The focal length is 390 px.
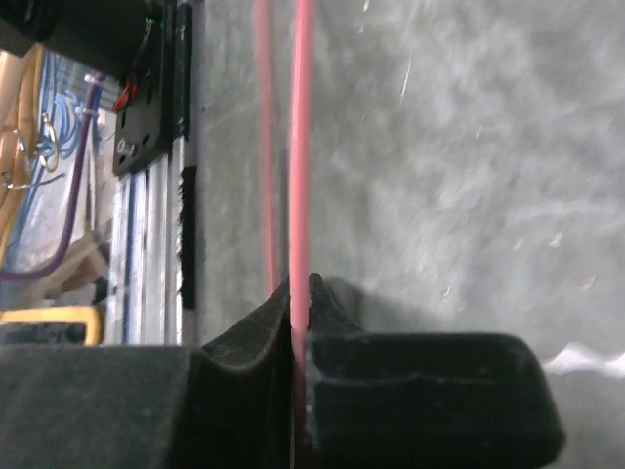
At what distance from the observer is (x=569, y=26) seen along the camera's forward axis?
111 mm

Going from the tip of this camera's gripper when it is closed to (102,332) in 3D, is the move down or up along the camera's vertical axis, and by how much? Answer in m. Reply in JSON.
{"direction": "down", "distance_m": 0.054}

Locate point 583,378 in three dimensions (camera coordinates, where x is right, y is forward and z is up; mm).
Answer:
(66, 95, -37)

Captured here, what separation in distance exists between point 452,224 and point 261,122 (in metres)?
0.117

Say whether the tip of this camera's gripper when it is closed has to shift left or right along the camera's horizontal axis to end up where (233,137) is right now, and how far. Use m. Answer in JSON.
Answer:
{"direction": "left", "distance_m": 0.044}

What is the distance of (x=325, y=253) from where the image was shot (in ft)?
0.509

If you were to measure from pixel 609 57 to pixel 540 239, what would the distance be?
53 mm

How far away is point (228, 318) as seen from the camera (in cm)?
18.7

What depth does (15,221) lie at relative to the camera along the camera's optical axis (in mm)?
409

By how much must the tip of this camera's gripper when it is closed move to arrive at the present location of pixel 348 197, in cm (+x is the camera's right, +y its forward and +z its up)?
(1.4, 0.3, 3.0)

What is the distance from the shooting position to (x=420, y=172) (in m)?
0.134

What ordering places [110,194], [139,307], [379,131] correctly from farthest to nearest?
[110,194] > [139,307] > [379,131]

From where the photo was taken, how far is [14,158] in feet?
1.215

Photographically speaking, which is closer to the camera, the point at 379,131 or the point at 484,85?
the point at 484,85

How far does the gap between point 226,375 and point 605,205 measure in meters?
0.104

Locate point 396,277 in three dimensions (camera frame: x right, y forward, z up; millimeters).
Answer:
(27, 133, -16)

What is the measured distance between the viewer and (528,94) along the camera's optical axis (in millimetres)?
115

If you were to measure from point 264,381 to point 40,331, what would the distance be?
0.401 meters

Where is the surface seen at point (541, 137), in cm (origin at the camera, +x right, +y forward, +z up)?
(6.5, 11.1, 2.8)

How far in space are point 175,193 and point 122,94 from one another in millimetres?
110

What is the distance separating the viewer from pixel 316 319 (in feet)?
0.307

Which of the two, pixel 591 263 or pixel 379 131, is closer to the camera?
pixel 591 263

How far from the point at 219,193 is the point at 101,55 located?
14.9cm

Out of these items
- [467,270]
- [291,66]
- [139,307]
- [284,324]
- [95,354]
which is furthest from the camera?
[139,307]

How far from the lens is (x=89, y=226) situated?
1.083 ft

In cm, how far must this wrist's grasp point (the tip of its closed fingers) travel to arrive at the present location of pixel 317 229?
2.1

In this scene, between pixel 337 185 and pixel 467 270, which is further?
pixel 337 185
